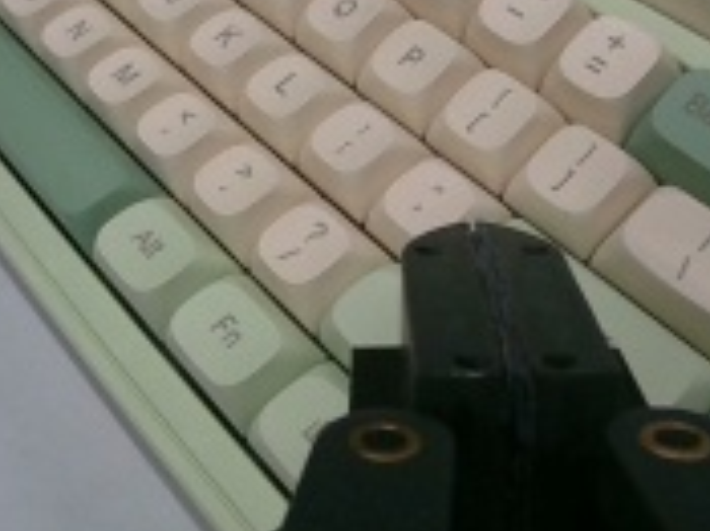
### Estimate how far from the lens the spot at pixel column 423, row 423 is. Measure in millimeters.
74 millimetres

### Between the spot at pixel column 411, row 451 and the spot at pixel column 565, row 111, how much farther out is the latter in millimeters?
77 millimetres

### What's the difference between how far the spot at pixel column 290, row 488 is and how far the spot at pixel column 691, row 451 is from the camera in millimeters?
61 millimetres

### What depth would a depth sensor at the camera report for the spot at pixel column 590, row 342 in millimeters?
79 millimetres

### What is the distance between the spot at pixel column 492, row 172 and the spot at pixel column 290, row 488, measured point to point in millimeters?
60 millimetres

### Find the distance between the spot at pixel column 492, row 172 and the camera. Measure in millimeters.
144 millimetres

